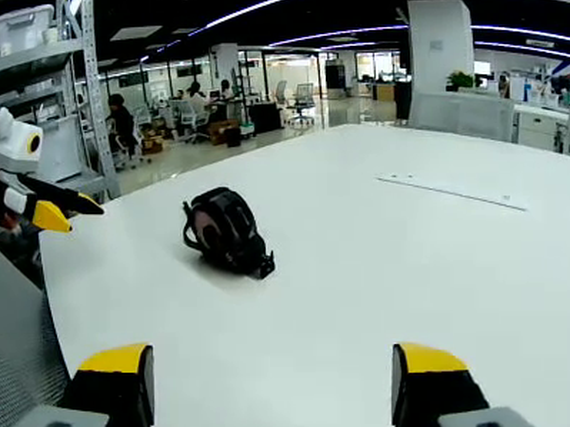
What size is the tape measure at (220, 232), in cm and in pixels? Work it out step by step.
True size ≈ 9.7 cm
Endpoints: (202, 193), (240, 273)
Apparent size = √((240 − 202)² + (273 − 193)²) = 89 px
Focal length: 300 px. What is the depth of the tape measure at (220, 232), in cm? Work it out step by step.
Distance from the camera = focal length × true size ÷ apparent size = 300 × 9.7 ÷ 89 = 32.7 cm
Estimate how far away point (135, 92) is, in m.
4.97
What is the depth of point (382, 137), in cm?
92.0
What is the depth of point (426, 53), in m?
4.08
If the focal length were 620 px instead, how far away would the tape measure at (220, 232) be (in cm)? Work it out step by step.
Distance from the camera = focal length × true size ÷ apparent size = 620 × 9.7 ÷ 89 = 67.6 cm
